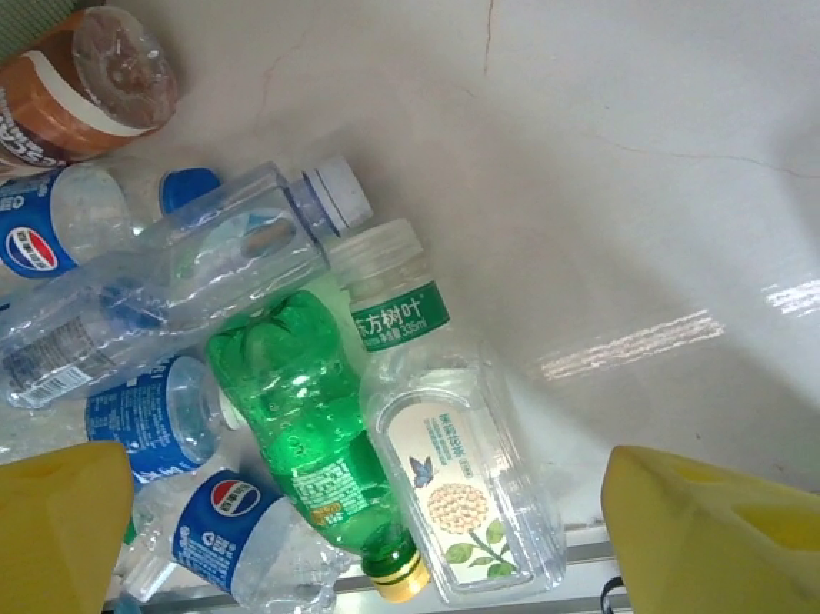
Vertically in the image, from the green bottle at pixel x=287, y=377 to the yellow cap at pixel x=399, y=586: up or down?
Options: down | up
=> down
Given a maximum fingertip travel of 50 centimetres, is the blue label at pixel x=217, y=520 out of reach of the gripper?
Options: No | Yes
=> No
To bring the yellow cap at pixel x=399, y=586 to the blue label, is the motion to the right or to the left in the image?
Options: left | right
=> left
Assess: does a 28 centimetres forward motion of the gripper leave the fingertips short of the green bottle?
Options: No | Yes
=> No
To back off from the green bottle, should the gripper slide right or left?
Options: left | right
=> right
